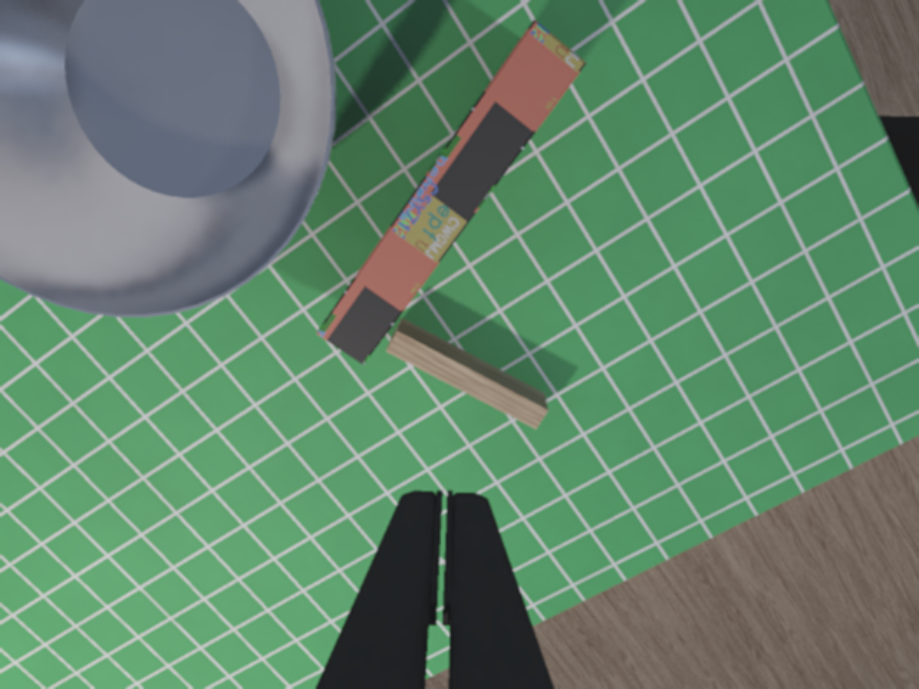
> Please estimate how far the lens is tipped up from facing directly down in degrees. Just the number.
20
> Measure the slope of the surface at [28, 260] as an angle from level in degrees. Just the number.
72
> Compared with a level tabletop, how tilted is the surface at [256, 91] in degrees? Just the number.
0
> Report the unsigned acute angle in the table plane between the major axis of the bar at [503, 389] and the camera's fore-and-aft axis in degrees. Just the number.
66
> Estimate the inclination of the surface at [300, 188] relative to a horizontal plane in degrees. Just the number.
61
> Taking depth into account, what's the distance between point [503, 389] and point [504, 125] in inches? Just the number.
4.9
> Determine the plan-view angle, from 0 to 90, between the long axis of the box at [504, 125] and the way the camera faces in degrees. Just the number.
32
